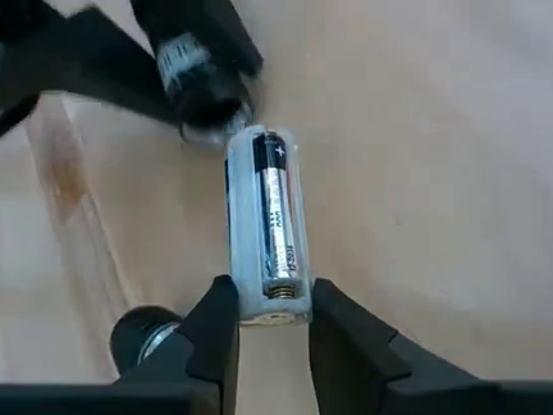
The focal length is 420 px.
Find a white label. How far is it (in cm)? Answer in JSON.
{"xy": [183, 53], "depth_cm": 14.1}
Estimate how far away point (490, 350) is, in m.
0.096
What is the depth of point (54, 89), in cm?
15.5
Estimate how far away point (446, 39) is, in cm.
11.7
